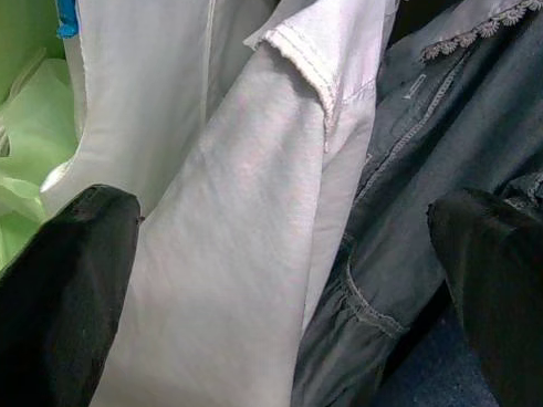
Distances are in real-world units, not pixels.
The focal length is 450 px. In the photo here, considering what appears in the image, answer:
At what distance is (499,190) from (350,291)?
0.321 feet

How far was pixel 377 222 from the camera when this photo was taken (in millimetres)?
272

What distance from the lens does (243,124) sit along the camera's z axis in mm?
133

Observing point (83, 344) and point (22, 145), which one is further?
point (22, 145)

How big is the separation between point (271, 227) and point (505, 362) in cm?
7.0

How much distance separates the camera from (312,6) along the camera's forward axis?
134 mm

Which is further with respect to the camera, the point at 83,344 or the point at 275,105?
the point at 275,105

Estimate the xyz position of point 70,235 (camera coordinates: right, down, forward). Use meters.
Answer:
(-0.033, 0.005, 0.072)

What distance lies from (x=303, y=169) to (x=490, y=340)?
0.216ft

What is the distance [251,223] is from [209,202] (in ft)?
0.048

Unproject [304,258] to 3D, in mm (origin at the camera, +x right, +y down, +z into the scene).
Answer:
(10, 16, 134)

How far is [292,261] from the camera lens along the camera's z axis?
0.133 m

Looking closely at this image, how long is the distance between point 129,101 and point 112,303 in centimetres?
14.7

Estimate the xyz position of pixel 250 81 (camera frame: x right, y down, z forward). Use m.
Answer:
(-0.006, -0.037, 0.132)

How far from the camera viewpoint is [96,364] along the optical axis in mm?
79

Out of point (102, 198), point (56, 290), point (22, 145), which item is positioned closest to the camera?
point (56, 290)

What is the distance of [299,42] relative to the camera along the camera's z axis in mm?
126

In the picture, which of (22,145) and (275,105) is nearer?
(275,105)

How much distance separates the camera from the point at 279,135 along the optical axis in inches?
5.17

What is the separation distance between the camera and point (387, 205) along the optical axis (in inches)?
11.00

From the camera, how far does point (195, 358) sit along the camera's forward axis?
0.464 feet

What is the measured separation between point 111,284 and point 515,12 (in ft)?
0.747

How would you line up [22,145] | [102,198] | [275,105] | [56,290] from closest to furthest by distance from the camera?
[56,290]
[102,198]
[275,105]
[22,145]
